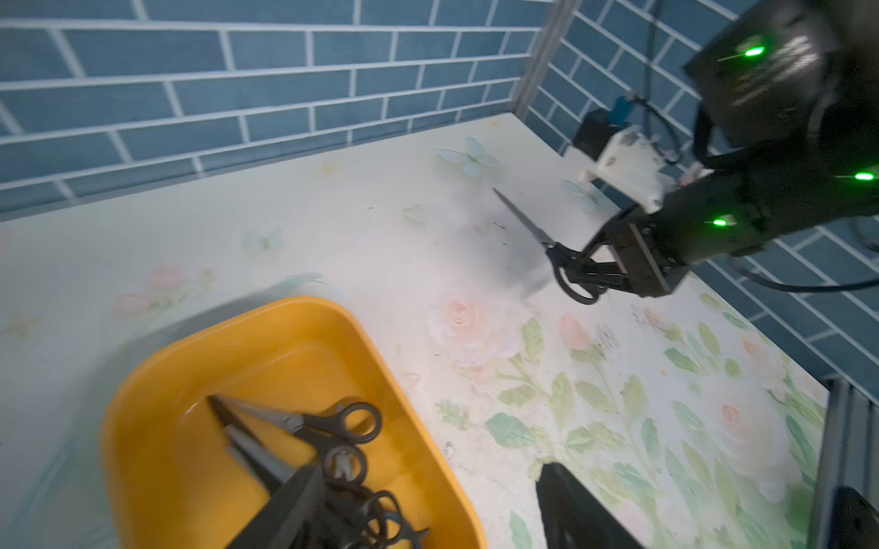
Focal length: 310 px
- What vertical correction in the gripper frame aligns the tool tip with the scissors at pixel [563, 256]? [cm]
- 3.1 cm down
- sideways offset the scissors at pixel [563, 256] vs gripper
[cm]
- 14.0 cm right
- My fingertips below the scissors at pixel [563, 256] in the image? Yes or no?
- yes
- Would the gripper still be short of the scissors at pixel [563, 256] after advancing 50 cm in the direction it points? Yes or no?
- no
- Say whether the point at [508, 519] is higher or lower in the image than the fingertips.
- lower
